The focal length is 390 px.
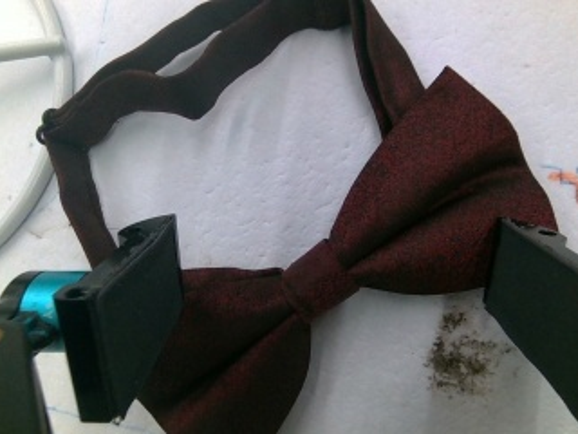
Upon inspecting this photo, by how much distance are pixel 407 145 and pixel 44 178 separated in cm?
12.0

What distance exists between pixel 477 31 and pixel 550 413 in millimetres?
108

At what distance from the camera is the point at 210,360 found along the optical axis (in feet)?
0.312

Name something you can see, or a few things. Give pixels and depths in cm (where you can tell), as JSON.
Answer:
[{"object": "white wire stand", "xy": [60, 75]}, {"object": "white table", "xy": [273, 163], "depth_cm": 12.2}, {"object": "dark red bow tie", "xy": [380, 245]}]

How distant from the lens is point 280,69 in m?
0.125

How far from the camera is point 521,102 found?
0.111m

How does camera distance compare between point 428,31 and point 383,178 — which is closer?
point 383,178

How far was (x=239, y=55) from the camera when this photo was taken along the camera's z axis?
109 millimetres

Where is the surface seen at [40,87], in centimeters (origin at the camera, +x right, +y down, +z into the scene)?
(-8.8, -4.6, 14.0)

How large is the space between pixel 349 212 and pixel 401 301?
0.122 ft

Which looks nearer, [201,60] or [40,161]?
[201,60]

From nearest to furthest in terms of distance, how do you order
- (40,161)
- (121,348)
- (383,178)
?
1. (121,348)
2. (383,178)
3. (40,161)

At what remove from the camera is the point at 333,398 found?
11.1 centimetres

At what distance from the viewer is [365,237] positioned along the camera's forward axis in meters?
0.087

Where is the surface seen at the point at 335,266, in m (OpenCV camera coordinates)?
(0.010, 0.011, 0.089)

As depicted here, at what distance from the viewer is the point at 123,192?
0.426 feet

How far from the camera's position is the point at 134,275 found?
0.241 feet

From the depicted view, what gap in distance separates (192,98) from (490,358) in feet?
0.359
